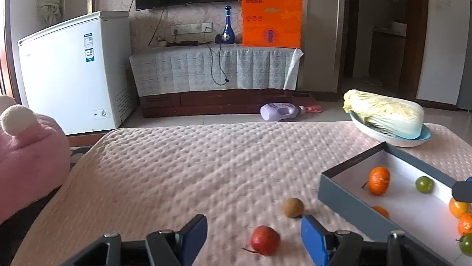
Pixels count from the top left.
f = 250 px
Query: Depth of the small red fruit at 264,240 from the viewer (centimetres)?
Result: 24.1 centimetres.
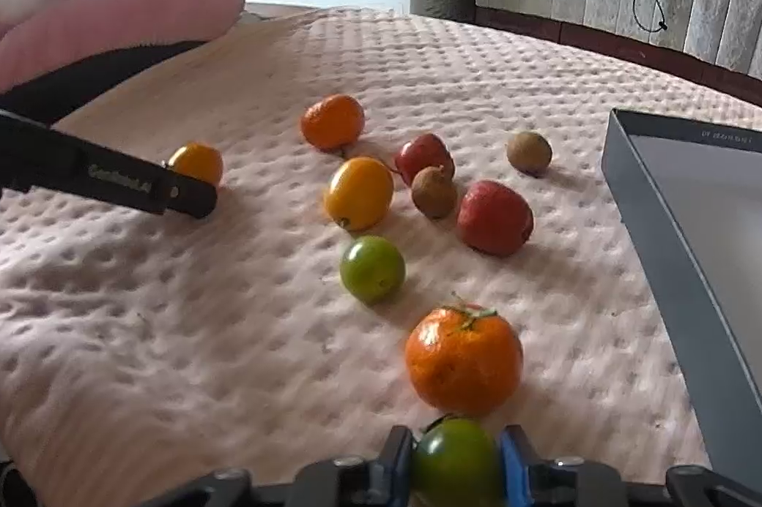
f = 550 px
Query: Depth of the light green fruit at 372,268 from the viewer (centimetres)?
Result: 21.6 centimetres.
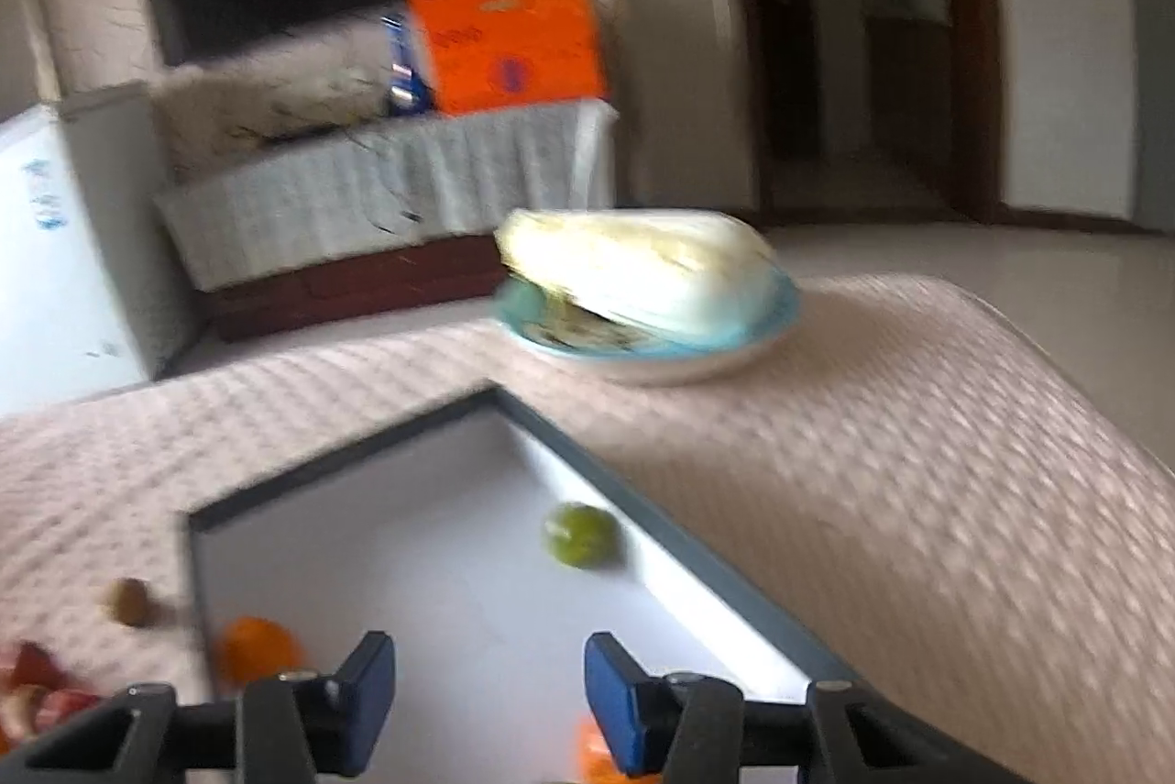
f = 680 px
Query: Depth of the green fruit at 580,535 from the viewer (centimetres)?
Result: 27.2 centimetres.
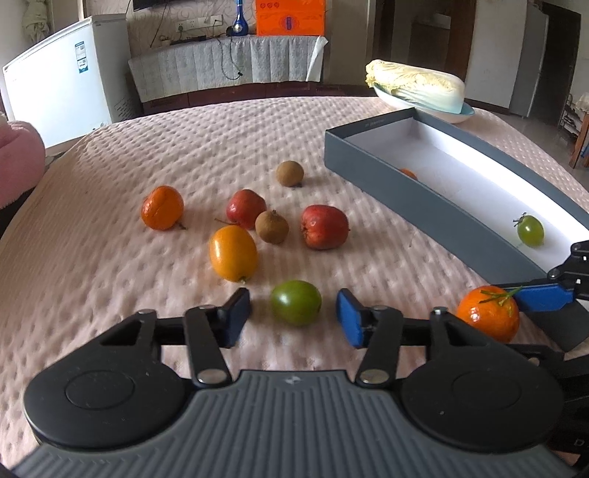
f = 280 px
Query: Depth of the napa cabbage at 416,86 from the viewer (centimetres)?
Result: 40.8 centimetres.
